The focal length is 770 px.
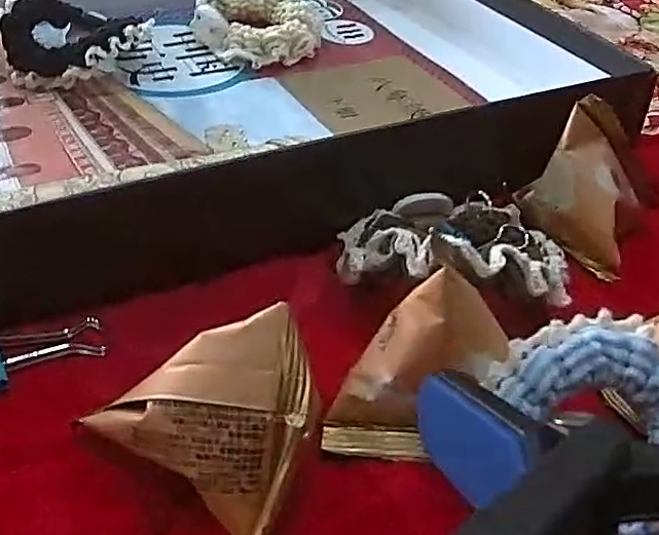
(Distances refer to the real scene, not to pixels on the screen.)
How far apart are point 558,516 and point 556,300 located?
0.149 metres

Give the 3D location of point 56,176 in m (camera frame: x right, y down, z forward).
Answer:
(-0.099, -0.033, 0.263)

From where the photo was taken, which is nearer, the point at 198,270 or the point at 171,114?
the point at 198,270

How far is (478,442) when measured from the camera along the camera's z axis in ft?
0.413

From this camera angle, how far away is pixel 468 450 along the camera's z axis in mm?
129

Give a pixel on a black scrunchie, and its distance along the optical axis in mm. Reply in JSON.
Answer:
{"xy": [55, 41], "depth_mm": 329}

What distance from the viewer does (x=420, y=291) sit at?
0.188 metres

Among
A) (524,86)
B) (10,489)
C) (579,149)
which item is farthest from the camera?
(524,86)

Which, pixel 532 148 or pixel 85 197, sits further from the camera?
pixel 532 148

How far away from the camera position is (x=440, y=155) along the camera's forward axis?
0.854 ft

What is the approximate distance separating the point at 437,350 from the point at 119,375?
8.7cm

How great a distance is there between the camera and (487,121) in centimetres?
26.3

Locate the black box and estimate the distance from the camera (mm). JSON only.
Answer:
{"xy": [178, 226], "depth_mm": 220}

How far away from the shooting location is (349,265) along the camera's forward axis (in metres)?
0.234

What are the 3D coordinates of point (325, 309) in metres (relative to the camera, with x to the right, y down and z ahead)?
(-0.001, 0.013, 0.234)

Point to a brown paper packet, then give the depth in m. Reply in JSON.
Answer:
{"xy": [229, 431], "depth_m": 0.153}

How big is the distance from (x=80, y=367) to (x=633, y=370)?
0.145m

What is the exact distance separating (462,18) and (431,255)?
0.778 feet

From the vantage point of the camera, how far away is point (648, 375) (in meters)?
0.174

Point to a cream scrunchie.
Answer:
(260,26)

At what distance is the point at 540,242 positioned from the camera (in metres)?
0.255
